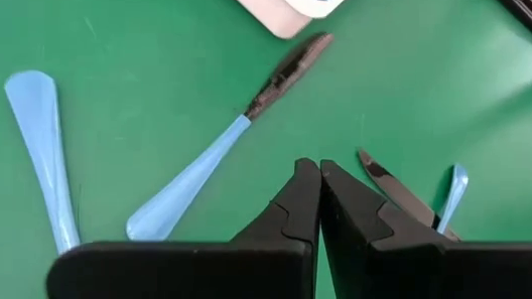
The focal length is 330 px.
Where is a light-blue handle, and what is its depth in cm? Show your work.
Pixel: (29, 87)
Endpoints: (24, 71), (78, 235)
Apparent size = √((78 − 24)² + (235 − 71)²) = 173 px
Real size ≈ 9.5 cm
Distance = focal length × real size / apparent size = 330 × 9.5 / 173 = 18.1 cm
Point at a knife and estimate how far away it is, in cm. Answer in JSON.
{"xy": [399, 193], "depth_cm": 26.0}
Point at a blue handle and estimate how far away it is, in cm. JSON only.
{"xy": [459, 174], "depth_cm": 29.8}
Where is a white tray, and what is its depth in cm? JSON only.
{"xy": [282, 3], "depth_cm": 24.5}
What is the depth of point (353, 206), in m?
0.073
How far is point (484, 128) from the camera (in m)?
0.356
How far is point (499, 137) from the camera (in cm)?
36.4
